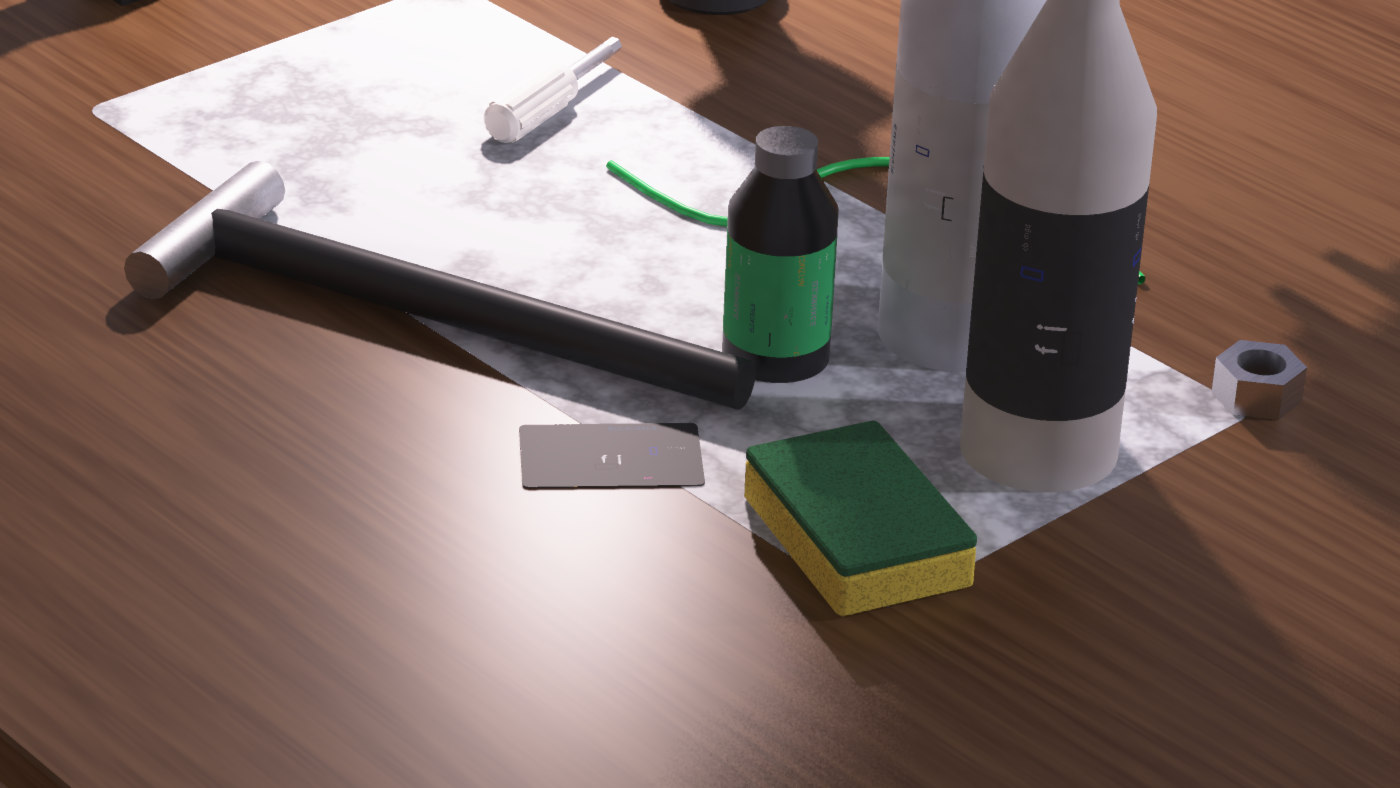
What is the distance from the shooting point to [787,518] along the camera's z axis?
163.8 cm

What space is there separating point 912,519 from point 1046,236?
0.464 ft

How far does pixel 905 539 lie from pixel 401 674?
23.4 cm

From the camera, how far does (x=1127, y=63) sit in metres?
1.603

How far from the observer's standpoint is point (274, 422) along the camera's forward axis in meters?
1.727

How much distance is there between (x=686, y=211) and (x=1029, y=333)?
30.7cm

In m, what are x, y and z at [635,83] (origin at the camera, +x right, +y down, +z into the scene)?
(-0.037, -0.176, 2.039)

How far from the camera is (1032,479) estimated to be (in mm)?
1695

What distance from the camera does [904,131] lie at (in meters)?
1.737

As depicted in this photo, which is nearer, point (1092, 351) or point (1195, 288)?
point (1092, 351)

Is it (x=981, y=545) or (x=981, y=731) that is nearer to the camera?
(x=981, y=731)

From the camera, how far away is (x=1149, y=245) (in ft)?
6.240

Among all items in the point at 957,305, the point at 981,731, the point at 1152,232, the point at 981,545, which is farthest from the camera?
the point at 1152,232

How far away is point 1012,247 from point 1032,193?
1.24 inches

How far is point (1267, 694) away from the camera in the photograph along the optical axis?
1.569 m

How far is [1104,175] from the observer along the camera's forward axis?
63.38 inches

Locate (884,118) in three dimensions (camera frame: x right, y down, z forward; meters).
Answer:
(0.103, -0.154, 2.014)
